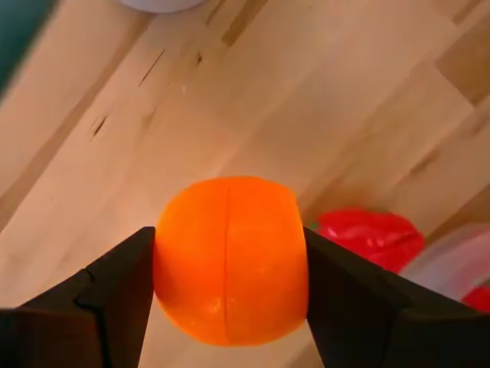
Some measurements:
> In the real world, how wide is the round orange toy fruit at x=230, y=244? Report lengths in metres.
0.042 metres
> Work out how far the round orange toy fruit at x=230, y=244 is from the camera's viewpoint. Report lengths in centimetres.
8.4 centimetres
